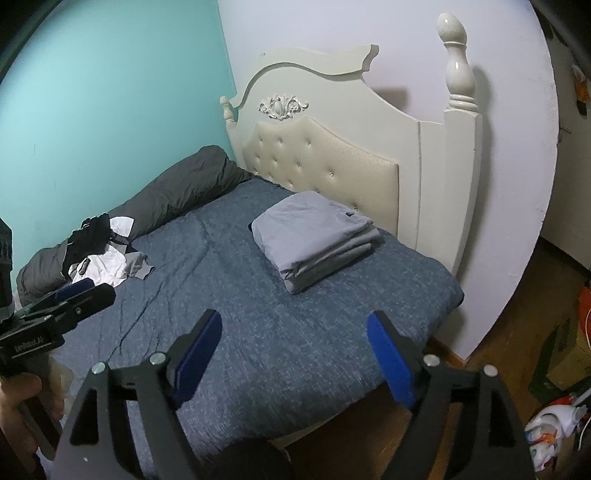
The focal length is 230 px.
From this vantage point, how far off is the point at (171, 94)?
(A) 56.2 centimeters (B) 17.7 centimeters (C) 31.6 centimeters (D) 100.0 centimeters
D
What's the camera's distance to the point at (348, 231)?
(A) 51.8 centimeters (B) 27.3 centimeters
A
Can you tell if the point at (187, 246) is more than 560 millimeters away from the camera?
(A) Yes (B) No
A
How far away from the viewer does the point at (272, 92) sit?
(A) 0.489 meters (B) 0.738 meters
B
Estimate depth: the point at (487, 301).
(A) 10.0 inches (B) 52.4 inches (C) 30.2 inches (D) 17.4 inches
D
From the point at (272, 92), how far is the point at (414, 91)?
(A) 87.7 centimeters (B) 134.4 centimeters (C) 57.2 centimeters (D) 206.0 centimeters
C
